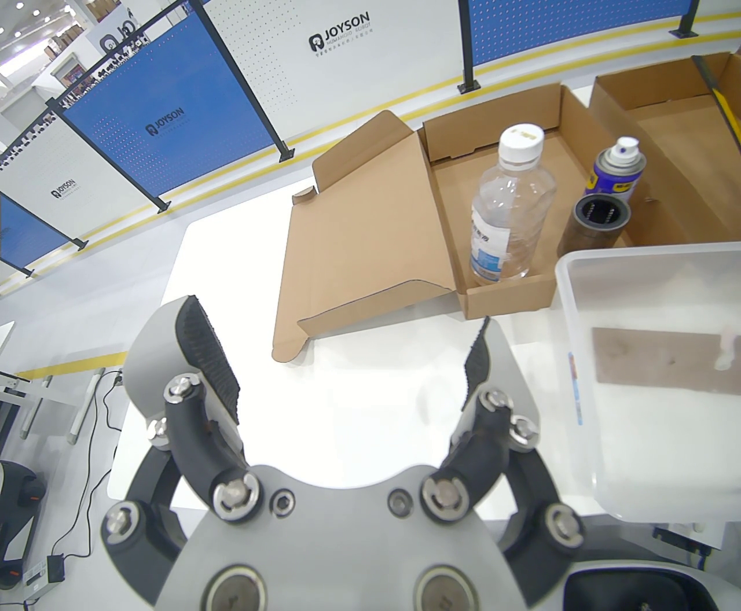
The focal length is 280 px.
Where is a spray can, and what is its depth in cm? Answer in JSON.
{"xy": [618, 166], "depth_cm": 24.9}
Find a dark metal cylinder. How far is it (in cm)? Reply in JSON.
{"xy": [598, 219], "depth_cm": 27.4}
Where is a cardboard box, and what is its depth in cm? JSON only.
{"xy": [382, 240], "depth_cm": 38.0}
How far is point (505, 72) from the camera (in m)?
1.872
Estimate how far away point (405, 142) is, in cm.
43.7
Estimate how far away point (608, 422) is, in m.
0.243
